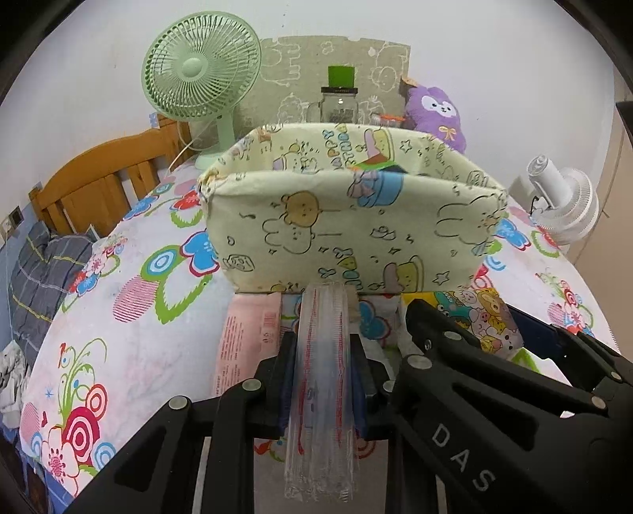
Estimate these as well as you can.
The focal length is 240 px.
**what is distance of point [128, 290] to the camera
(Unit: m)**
Approx. 0.191 m.

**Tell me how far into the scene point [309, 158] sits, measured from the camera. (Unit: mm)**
Approx. 242 mm.

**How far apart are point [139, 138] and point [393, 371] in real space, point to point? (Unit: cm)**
Approx. 75.7 cm.

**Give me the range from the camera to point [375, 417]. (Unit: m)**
Approx. 0.062 m.

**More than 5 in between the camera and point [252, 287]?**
Yep.

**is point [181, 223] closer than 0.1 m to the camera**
Nope.

